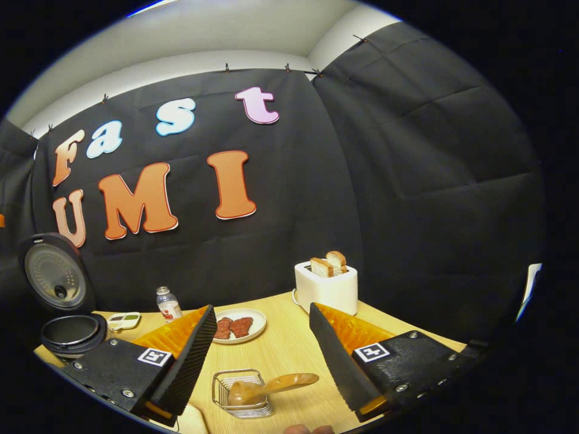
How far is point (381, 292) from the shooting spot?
0.747m

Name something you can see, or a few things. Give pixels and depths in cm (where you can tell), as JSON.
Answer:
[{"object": "pale wooden desk", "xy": [287, 349], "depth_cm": 35.0}, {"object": "smooth wooden spoon", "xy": [269, 387]}, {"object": "wire chopstick holder", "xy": [256, 413]}]

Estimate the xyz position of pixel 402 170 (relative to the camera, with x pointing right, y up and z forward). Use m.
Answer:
(0.442, 0.201, 0.636)

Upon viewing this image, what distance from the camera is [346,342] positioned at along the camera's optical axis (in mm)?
84

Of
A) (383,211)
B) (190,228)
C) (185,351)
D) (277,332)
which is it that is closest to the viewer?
(185,351)

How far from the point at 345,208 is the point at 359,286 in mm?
437

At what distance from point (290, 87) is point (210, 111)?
1.570ft

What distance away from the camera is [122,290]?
551 mm

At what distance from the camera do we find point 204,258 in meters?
0.690

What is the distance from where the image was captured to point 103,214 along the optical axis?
0.530 m

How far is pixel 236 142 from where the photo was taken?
2.431 feet

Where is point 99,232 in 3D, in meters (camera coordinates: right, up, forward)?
(-0.802, -0.074, 0.521)

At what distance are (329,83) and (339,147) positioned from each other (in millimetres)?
474

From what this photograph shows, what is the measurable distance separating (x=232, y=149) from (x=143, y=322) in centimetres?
87.0

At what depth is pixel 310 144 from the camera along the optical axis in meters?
0.839

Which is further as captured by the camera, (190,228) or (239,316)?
(190,228)

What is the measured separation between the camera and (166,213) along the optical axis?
63.3 centimetres

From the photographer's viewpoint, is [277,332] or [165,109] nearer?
[277,332]
